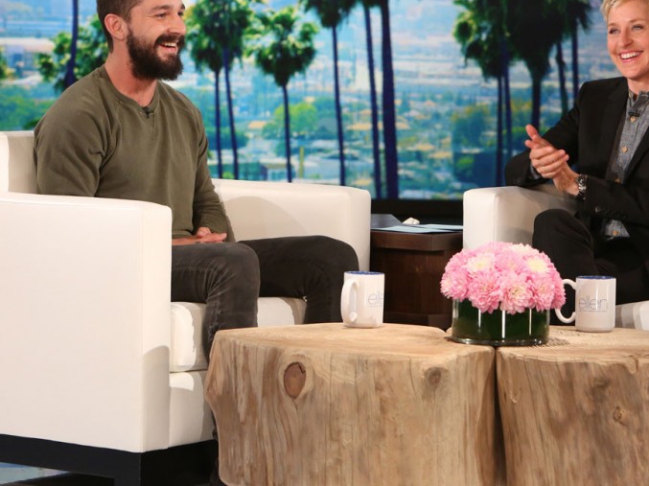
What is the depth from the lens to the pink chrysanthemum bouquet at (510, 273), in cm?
453.1
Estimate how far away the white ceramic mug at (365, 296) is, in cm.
483.2
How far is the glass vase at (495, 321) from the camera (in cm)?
450.4
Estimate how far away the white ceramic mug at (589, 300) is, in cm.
484.4
